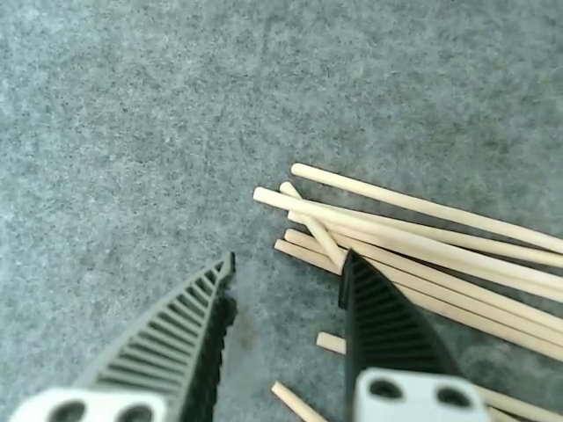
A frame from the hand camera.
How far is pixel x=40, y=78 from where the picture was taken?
6.4 in
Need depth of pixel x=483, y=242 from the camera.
5.9 in
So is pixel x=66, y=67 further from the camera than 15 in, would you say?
No
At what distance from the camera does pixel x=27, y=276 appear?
6.2 in
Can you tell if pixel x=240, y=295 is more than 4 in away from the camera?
Yes
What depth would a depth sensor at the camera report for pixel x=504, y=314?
5.7 in
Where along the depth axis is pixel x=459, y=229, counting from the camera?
6.1 in
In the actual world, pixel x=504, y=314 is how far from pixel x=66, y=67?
7.6 in
